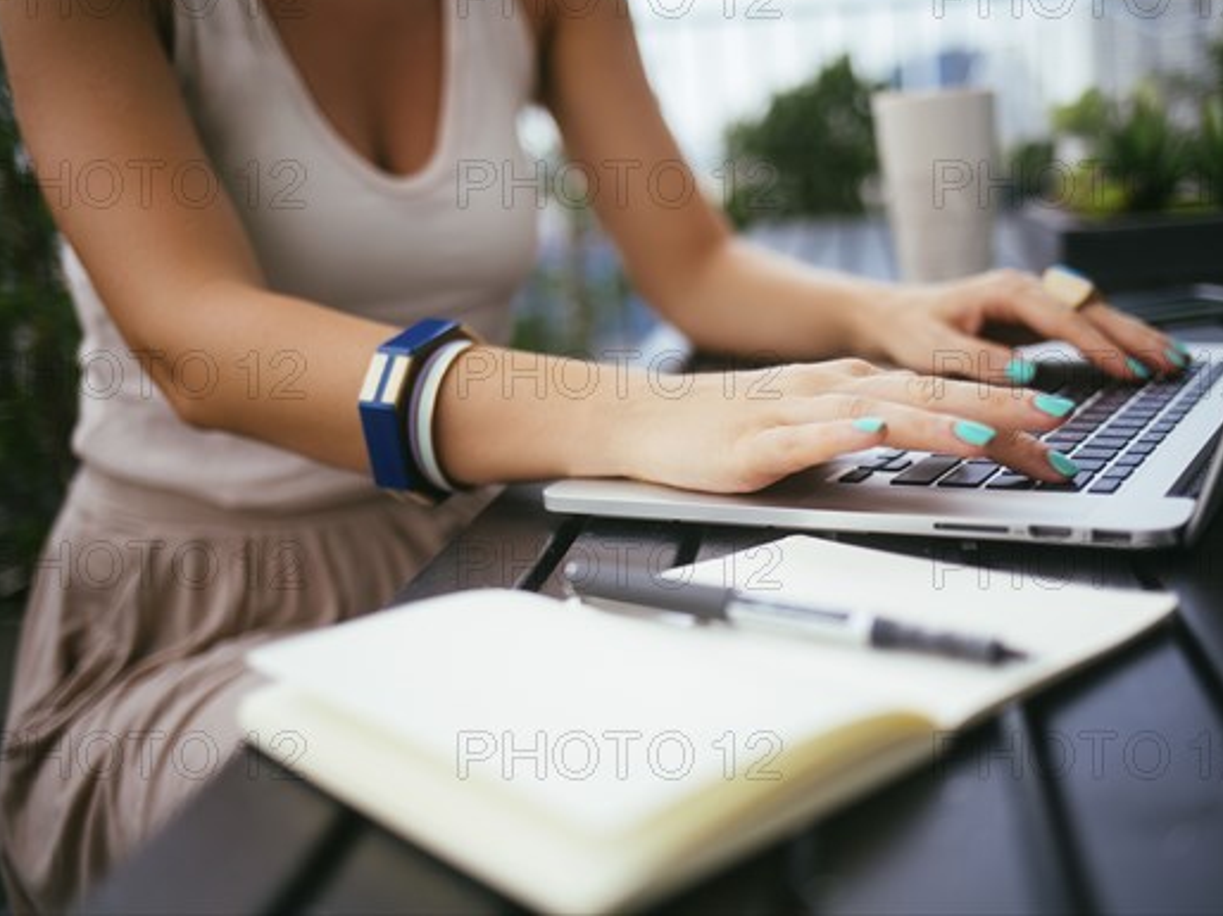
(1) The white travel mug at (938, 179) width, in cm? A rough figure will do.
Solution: 8 cm
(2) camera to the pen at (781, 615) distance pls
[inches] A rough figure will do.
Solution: 20 in
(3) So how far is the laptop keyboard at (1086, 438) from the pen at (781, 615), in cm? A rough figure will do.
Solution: 22 cm
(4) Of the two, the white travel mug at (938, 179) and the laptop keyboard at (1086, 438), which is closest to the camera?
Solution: The laptop keyboard
